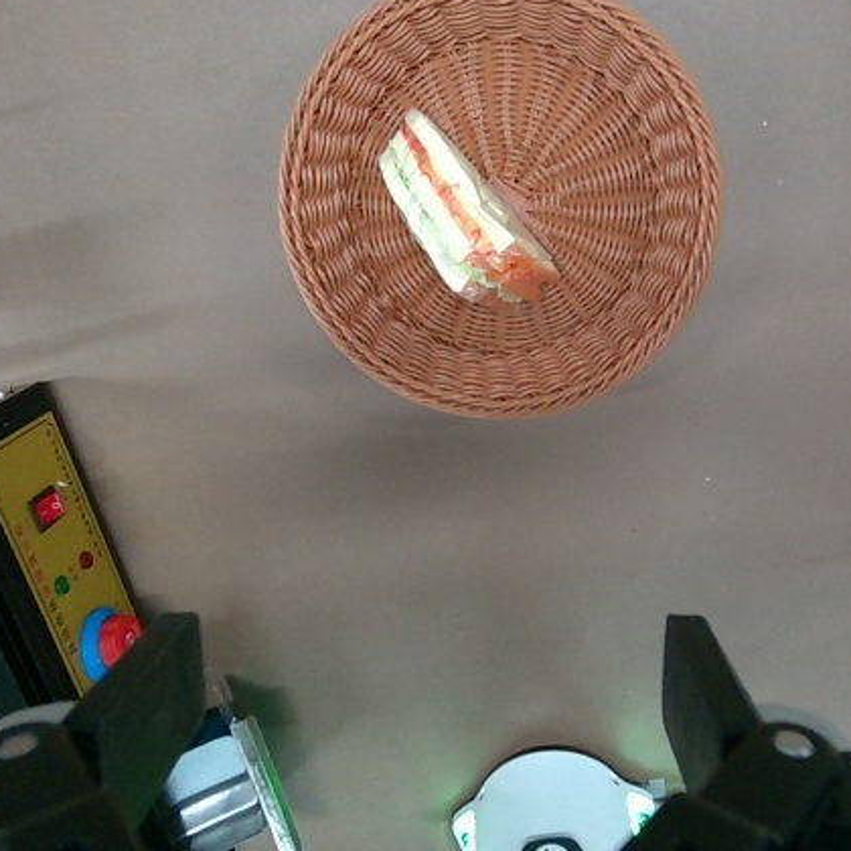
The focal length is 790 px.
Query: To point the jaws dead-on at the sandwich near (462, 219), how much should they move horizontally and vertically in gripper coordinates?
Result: The alignment correction needed for the sandwich near (462, 219) in gripper coordinates is 0.3 inches to the left and 3.6 inches up.
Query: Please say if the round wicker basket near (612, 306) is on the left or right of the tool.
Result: The round wicker basket near (612, 306) is positioned to the gripper's right.
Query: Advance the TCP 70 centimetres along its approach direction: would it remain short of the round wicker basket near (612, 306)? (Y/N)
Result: N.
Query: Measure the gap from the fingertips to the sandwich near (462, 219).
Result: The Euclidean distance from the gripper fingertips to the sandwich near (462, 219) is 13.3 inches.
